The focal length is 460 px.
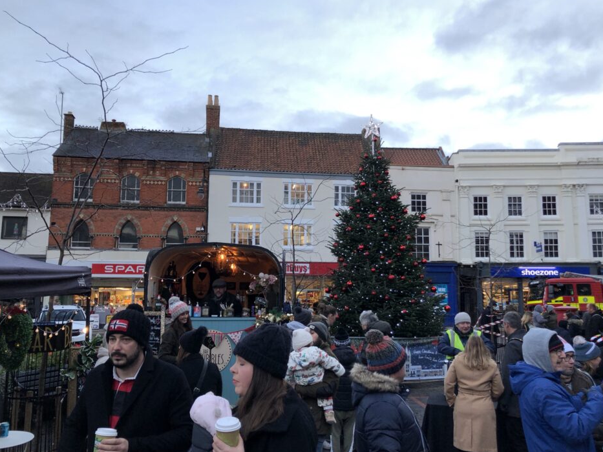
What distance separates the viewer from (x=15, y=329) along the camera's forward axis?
17.5ft

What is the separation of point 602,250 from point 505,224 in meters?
6.61

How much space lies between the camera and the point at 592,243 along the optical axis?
99.7ft

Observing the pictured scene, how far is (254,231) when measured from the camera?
94.9 feet

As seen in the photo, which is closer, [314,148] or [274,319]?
[274,319]

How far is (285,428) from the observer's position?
6.36 ft

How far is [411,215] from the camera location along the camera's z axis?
1302 cm

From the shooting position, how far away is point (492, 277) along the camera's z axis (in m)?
25.0

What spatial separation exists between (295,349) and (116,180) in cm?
2672

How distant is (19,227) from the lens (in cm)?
3142

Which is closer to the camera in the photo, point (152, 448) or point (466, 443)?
point (152, 448)

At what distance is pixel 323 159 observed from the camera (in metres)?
31.3

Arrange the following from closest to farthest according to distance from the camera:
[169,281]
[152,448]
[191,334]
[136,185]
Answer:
[152,448] → [191,334] → [169,281] → [136,185]

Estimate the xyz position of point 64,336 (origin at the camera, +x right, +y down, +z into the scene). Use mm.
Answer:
(-3101, 1441, 6015)

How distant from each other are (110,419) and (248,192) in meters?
26.8

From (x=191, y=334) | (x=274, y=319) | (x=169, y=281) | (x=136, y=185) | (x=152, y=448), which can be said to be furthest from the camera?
(x=136, y=185)

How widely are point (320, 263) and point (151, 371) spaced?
25.8 meters

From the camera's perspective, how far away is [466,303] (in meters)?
31.4

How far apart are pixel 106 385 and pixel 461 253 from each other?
1175 inches

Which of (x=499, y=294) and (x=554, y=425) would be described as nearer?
(x=554, y=425)

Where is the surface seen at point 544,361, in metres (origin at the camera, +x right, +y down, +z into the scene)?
(1.74, 0.97, 3.24)

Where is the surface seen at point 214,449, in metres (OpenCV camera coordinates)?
(-0.34, 0.86, 1.77)

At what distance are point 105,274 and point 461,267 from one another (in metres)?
22.7
